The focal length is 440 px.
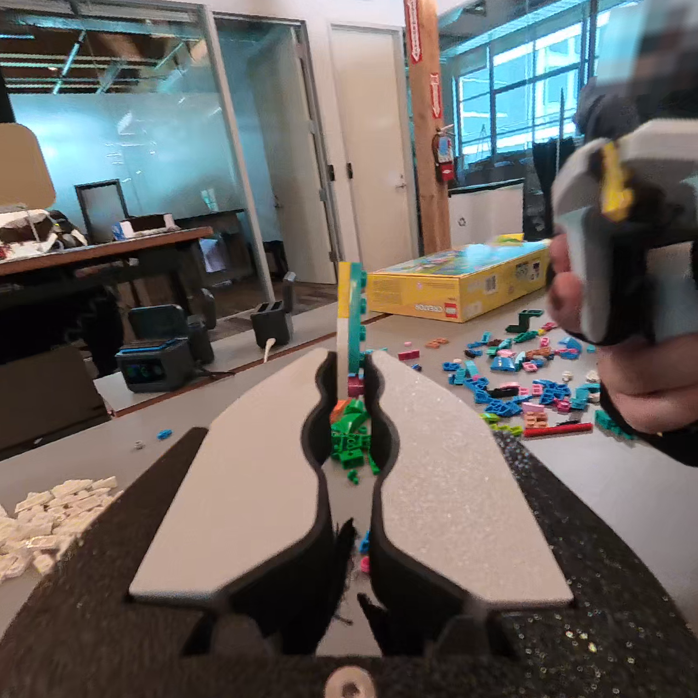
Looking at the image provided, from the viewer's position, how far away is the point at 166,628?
0.056 meters

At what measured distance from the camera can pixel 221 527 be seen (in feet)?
0.232

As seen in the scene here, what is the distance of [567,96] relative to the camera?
5.030 meters

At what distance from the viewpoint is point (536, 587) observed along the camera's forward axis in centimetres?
6.2

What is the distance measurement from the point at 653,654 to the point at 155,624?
0.215 feet

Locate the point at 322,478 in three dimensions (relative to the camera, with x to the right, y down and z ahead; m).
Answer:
(-0.005, 0.025, 0.081)

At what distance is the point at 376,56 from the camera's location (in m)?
4.874

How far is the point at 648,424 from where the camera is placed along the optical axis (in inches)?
7.34

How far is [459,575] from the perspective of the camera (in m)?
0.063

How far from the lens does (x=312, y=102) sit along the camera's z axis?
4.506m

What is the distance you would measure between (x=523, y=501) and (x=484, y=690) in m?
0.035

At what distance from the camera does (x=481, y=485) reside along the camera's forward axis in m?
0.080

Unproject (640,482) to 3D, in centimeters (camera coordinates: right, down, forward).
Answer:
(16.9, 8.0, 25.0)

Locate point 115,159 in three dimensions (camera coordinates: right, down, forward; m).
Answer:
(-1.783, -1.415, 3.530)
